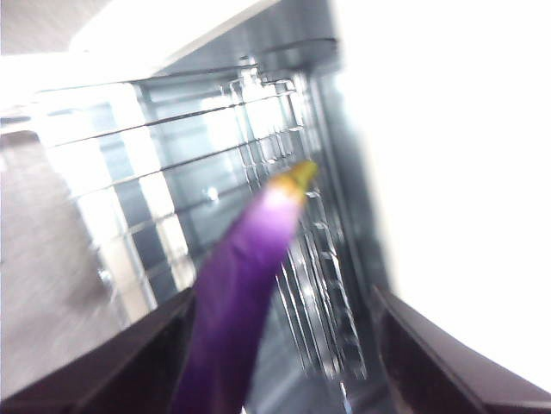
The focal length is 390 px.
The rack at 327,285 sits 20.9 cm from the gripper's fingertips.
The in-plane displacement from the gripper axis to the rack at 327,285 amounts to 3.7 cm right and 10.8 cm down.
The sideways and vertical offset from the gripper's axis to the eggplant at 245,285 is 1.8 cm left and 2.7 cm down.
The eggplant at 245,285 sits 5.9 cm from the gripper's fingertips.
